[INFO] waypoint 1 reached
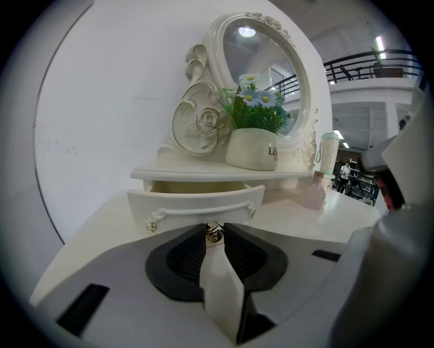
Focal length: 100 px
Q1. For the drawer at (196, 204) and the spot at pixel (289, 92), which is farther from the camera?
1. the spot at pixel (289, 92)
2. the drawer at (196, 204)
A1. 1.

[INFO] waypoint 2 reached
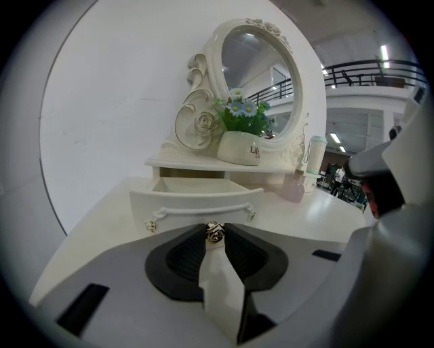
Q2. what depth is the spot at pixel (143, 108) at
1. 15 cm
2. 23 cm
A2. 2.

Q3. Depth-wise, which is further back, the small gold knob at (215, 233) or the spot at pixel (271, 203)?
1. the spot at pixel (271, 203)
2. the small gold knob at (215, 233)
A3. 1.

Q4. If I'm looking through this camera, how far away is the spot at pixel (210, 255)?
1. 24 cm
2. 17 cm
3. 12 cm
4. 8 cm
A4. 3.

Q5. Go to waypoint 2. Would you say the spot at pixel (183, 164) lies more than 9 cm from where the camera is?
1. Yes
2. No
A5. 1.

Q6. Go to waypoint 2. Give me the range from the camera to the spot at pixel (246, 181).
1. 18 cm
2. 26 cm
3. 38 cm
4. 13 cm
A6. 3.

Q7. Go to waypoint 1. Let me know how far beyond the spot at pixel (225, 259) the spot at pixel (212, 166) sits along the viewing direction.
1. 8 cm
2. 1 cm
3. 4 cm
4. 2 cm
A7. 1.

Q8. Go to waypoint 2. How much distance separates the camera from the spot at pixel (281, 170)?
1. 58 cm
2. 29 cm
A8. 2.

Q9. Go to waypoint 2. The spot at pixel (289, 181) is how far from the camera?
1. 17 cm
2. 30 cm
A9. 2.

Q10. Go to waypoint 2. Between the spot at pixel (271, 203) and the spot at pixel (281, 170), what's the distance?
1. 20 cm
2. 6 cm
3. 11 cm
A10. 3.

